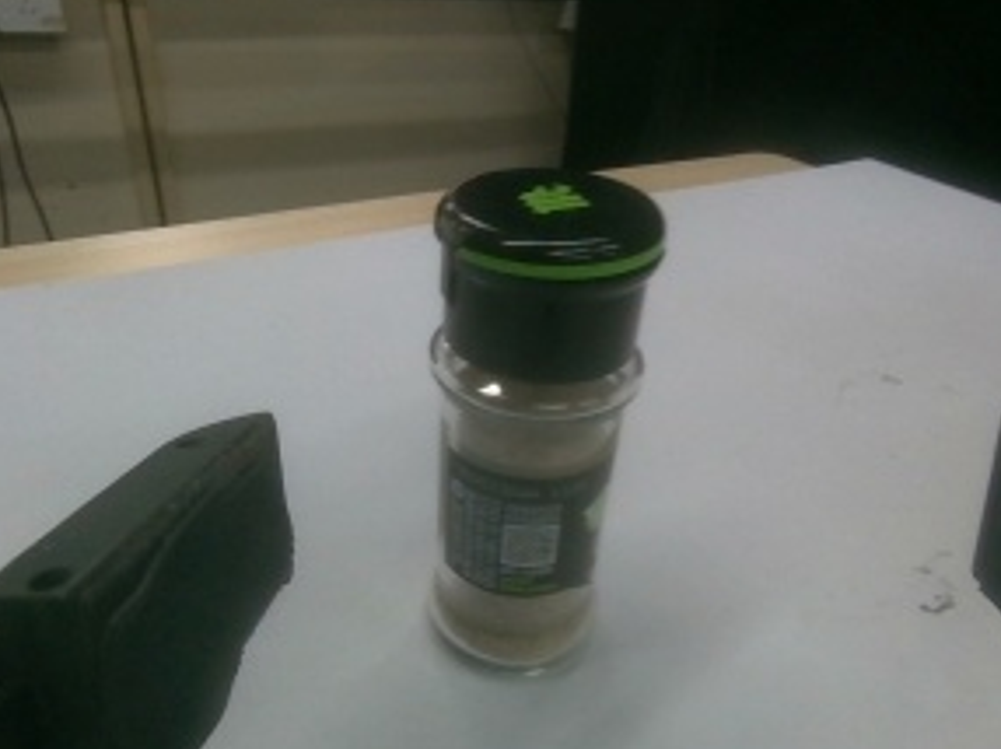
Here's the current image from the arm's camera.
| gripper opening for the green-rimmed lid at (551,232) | 35 mm |
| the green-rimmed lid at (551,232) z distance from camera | 129 mm |
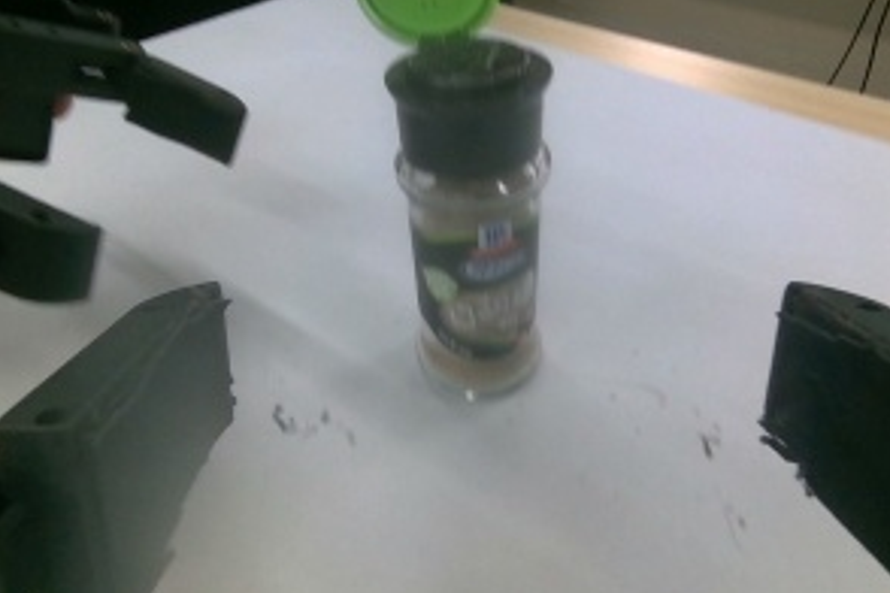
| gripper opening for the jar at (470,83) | 36 mm |
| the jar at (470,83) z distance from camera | 153 mm |
